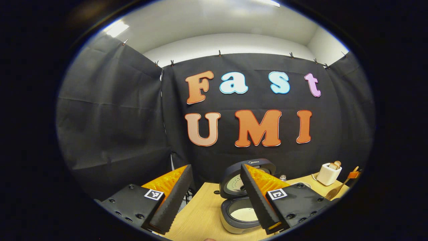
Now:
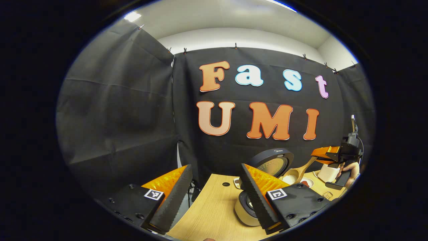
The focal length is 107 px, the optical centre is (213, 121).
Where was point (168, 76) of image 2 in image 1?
[157, 90]
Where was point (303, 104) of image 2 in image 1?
[292, 106]
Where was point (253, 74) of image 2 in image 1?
[237, 81]
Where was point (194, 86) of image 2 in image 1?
[182, 98]
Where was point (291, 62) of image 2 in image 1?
[277, 64]
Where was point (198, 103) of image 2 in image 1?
[186, 116]
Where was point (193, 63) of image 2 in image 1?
[179, 75]
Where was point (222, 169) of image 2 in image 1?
[214, 177]
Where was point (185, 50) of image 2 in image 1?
[172, 62]
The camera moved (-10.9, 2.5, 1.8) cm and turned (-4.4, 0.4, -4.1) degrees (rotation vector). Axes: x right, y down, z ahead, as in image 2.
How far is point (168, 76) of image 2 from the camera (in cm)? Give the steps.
Match in image 1: (157, 90)
Lens distortion: too large to triangulate
Estimated depth ≈ 85.6 cm
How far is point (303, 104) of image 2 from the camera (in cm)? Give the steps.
Match in image 1: (292, 106)
Lens distortion: too large to triangulate
Estimated depth ≈ 65.6 cm
